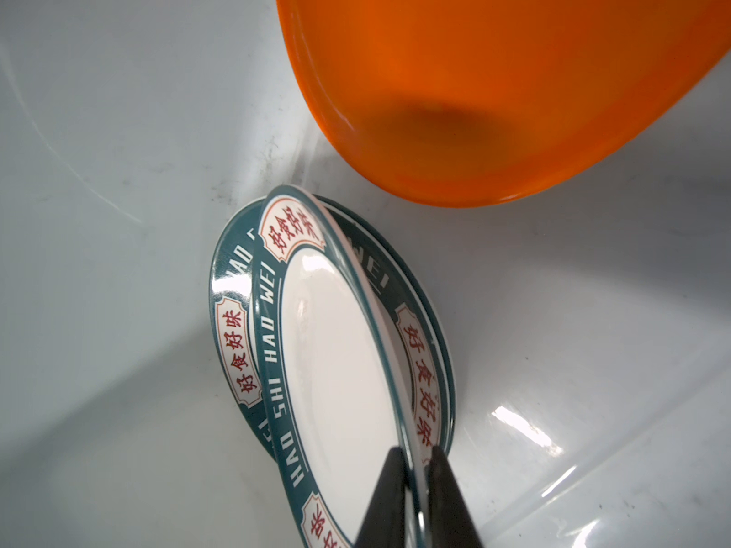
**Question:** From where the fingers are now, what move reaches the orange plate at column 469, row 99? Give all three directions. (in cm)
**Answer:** Approximately 2.0 cm to the right, 9.3 cm up and 4.8 cm forward.

